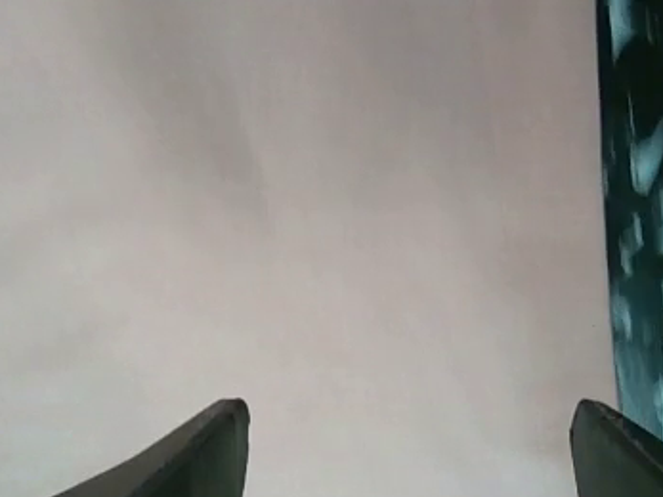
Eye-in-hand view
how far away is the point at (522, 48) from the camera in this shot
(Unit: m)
I'd say 0.157 m.
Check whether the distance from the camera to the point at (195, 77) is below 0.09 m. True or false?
False.
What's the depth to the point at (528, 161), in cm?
17.1 cm from the camera.
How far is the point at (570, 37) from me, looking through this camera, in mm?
About 154 mm from the camera.
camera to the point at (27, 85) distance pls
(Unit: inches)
About 7.1 in.
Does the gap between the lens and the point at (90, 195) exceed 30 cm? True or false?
False.
